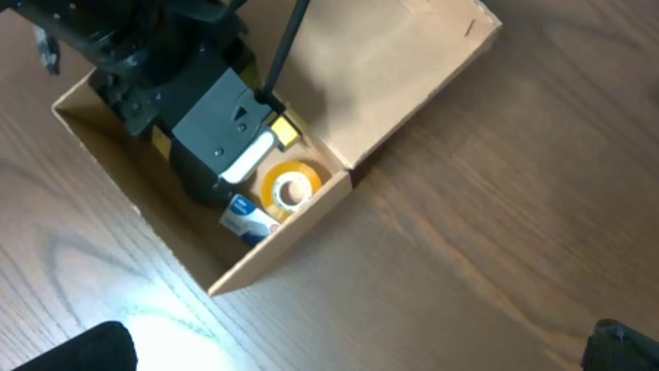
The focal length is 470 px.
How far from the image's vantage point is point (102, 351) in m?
0.090

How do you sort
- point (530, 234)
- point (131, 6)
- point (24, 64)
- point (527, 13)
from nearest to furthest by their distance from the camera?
point (131, 6)
point (530, 234)
point (527, 13)
point (24, 64)

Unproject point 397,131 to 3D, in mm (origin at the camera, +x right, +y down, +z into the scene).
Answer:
(65, -51, 445)

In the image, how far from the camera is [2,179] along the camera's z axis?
0.469m

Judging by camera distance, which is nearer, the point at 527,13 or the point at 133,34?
the point at 133,34

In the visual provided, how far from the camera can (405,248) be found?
427 millimetres

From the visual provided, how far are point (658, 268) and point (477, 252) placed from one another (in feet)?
0.530

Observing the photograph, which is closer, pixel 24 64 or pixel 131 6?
pixel 131 6

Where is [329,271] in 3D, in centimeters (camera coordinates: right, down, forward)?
(0.1, 7.8, 43.0)

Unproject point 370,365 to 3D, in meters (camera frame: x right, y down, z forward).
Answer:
(0.037, 0.159, 0.414)

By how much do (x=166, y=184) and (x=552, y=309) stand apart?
368 millimetres

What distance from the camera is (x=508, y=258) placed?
1.373ft

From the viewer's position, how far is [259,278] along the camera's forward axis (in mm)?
433

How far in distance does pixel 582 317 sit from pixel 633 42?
0.266 meters

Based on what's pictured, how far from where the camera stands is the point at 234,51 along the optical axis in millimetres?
315

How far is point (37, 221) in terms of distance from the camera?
0.459 m

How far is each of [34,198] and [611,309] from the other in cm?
54.5

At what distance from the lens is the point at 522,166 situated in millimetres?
430

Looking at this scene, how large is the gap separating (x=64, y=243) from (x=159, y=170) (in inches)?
4.47

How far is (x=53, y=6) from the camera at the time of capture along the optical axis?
21.9 centimetres

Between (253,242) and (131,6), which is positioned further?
(253,242)

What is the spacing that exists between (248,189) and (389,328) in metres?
0.178

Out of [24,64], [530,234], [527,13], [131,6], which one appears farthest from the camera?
[24,64]
